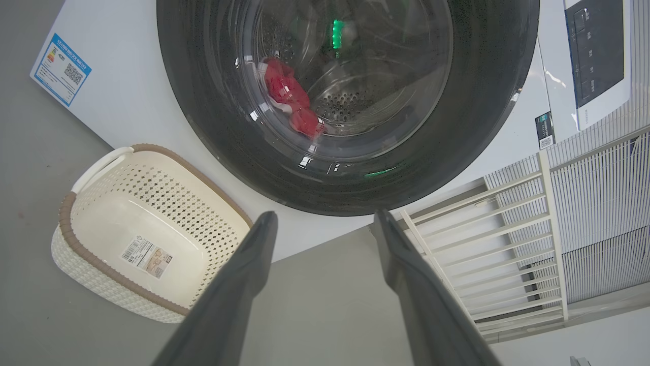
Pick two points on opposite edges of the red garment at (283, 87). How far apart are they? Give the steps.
Physical size ~ 16.2 cm
Endpoints: (267, 59), (314, 139)
Size in pixels = sqrt((314 - 267)**2 + (139 - 59)**2) = 93 px
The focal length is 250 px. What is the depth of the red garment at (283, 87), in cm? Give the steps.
Depth = focal length * physical size / size in pixels = 250 * 16.2 / 93 = 43.5 cm
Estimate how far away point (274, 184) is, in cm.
44.6
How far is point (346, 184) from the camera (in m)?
0.451
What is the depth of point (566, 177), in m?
1.348
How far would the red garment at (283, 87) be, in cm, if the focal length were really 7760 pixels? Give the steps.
Depth = focal length * physical size / size in pixels = 7760 * 16.2 / 93 = 1351.7 cm
